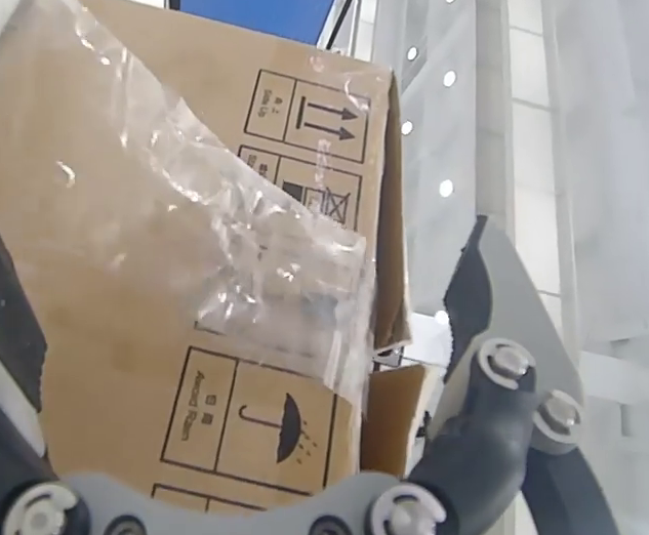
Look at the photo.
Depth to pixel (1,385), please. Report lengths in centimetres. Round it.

About 7 cm

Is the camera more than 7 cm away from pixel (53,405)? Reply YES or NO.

YES

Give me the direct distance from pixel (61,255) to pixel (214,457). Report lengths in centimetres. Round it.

About 8 cm

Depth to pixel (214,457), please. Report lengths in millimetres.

About 147 mm

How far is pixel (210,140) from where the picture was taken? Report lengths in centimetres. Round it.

About 17 cm

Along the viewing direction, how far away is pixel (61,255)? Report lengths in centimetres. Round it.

About 15 cm

